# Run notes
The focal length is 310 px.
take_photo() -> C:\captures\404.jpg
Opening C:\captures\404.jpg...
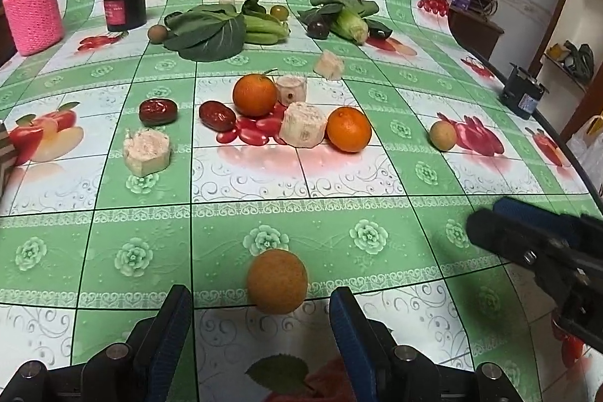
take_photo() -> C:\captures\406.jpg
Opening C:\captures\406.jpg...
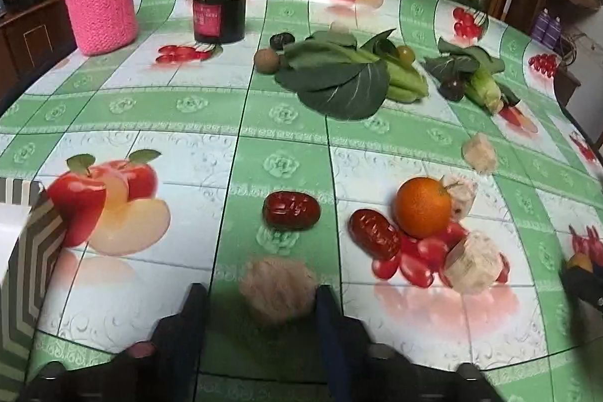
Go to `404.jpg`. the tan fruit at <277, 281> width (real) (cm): 2.6
